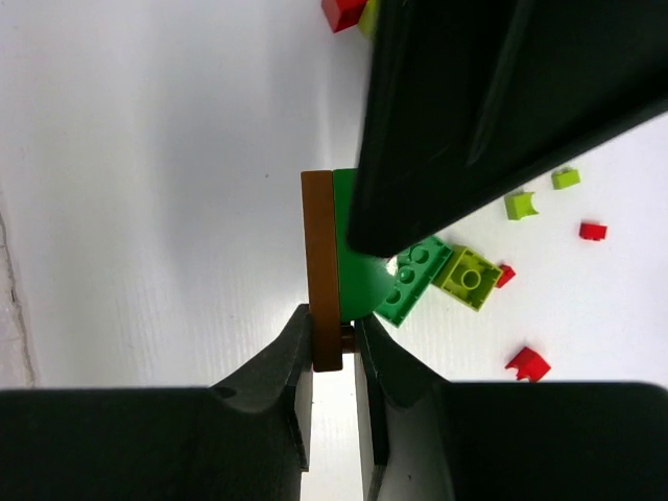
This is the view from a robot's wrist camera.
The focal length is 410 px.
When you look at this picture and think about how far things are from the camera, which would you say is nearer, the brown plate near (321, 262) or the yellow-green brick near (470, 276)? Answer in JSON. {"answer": "brown plate"}
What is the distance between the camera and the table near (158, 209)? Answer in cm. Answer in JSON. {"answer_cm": 24.9}
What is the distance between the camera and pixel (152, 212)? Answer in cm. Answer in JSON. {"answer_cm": 24.9}
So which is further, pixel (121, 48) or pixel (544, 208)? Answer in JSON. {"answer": "pixel (544, 208)"}
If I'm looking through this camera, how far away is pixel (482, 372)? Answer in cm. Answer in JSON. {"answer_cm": 29.6}
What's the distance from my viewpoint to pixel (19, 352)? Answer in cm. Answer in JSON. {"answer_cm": 24.2}
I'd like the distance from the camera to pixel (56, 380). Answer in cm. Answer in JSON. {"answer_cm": 25.1}
